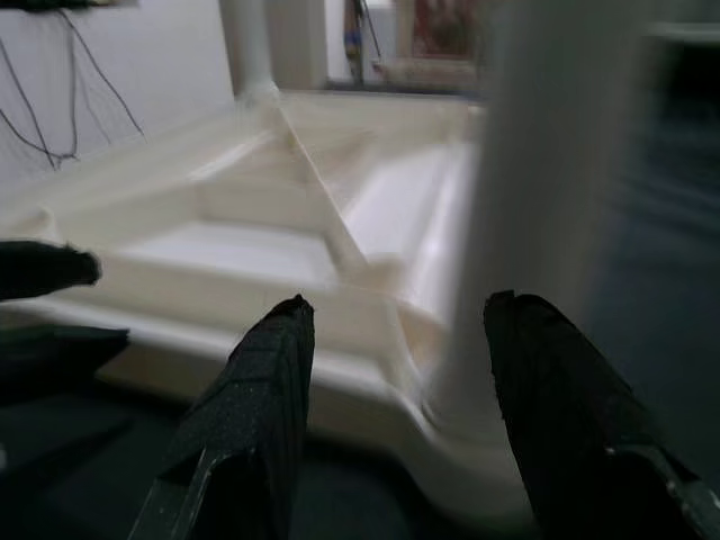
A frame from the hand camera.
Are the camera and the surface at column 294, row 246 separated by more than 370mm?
No
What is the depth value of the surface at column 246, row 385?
69mm or so.
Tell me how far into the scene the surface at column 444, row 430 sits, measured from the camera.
Roughly 143mm from the viewpoint.
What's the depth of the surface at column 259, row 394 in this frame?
Roughly 67mm from the viewpoint.
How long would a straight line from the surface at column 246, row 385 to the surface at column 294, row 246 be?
About 212mm.
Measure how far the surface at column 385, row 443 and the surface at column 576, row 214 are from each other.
It's about 101mm.
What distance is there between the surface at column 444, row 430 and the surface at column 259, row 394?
Estimated: 92mm.
